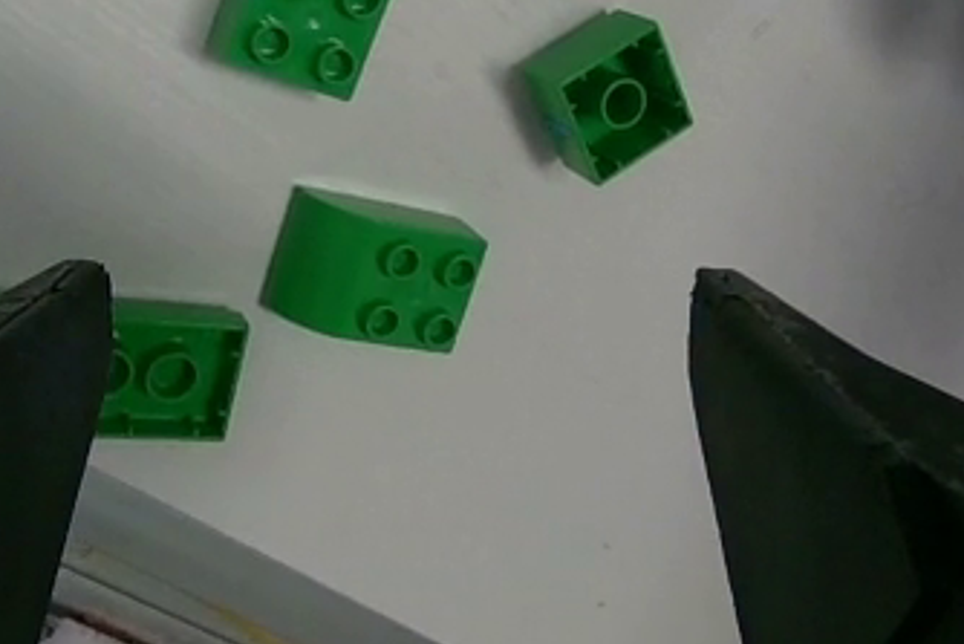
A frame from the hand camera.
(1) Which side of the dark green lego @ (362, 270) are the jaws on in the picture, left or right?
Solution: right
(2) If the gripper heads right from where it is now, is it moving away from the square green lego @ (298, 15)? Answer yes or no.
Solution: yes
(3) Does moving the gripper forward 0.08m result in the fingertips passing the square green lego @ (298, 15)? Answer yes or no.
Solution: no
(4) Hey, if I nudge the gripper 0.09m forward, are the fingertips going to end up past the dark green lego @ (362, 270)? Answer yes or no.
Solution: yes
